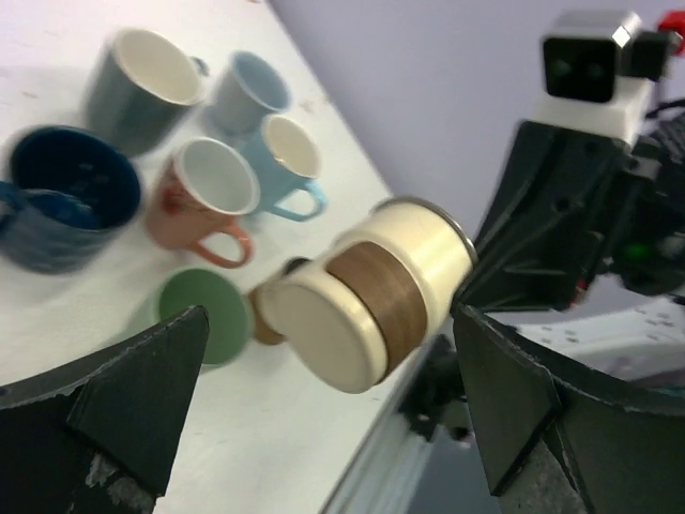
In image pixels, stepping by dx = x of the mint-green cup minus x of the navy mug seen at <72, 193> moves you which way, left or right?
right
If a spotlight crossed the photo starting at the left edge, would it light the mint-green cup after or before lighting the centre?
before
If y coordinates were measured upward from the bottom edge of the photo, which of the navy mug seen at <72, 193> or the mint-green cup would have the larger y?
the navy mug
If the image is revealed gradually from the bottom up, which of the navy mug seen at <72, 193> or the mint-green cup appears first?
the mint-green cup
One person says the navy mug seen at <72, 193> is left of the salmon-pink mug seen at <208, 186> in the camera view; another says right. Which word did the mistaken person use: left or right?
right
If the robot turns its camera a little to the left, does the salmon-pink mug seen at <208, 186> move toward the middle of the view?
yes
